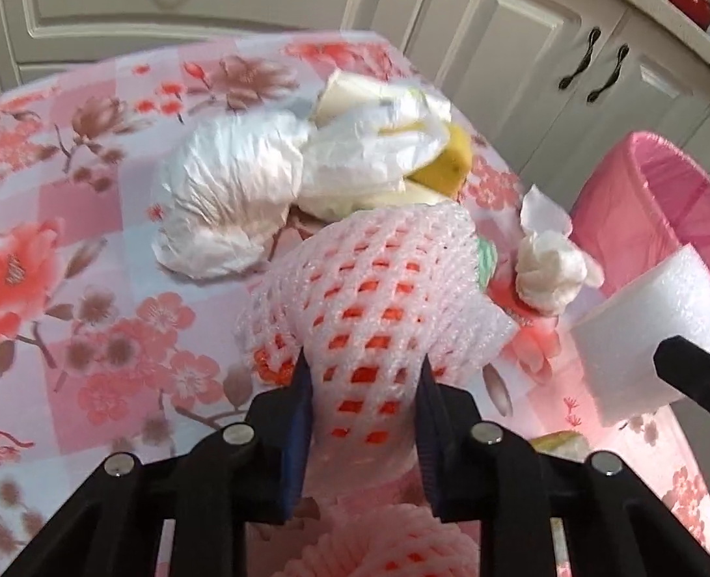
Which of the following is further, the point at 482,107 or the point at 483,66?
the point at 482,107

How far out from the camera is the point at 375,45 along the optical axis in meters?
0.361

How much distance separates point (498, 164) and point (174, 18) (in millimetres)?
525

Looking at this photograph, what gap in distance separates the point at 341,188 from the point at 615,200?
222 mm

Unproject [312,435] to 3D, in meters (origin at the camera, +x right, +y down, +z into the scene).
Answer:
(-0.012, 0.043, 0.112)

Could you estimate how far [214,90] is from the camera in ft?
0.886

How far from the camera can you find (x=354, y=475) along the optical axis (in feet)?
0.380

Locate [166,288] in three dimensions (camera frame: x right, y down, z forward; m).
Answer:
(-0.095, 0.001, 0.186)

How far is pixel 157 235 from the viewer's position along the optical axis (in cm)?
19.9

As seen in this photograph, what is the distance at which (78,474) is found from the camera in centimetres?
13.1

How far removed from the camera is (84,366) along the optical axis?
156mm

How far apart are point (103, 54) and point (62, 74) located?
0.365m

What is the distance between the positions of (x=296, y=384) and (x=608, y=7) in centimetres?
64.9

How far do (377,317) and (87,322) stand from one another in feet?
0.496

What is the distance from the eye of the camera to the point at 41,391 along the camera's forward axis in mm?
143

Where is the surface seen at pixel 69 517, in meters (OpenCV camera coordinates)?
(-0.054, 0.045, 0.052)

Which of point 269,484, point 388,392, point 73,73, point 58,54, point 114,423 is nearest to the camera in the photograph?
point 269,484

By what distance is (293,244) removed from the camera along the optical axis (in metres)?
0.217

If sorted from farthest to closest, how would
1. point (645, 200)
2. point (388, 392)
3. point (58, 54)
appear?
point (58, 54) → point (645, 200) → point (388, 392)

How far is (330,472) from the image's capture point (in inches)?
4.63

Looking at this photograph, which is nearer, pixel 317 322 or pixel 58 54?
pixel 317 322

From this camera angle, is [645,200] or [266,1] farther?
[266,1]
